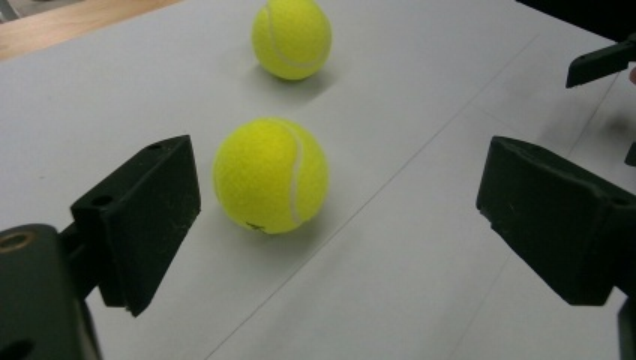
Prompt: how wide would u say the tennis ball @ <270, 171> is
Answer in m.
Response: Roughly 0.061 meters.

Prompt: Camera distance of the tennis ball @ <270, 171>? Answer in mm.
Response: The camera is 159 millimeters from the tennis ball @ <270, 171>.

